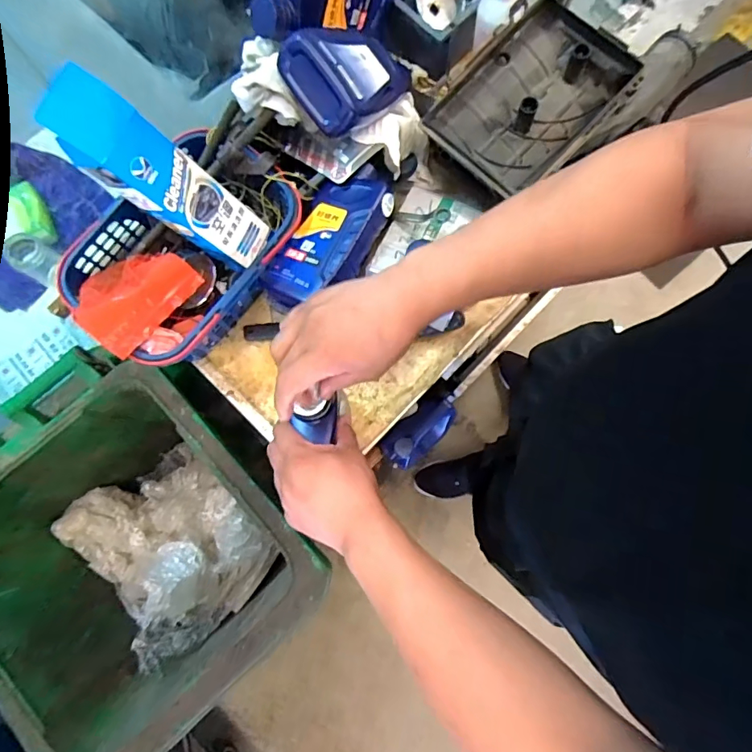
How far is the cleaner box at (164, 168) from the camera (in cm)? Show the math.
Edges: (47, 88), (255, 260)
Real size: about 32.3 cm
Size in the image = sqrt((255 - 47)^2 + (260 - 88)^2) = 270 px
Focal length: about 470 px
Distance from the camera = focal length * real size / size in the image = 470 * 32.3 / 270 = 56.2 cm
